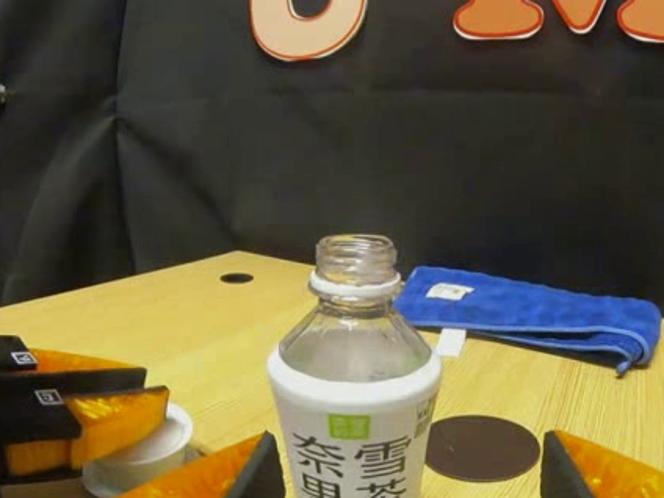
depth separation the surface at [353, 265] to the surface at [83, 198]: 80.0 centimeters
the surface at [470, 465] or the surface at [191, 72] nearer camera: the surface at [470, 465]
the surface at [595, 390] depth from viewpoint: 38.3 centimeters
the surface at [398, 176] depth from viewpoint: 66.2 centimeters
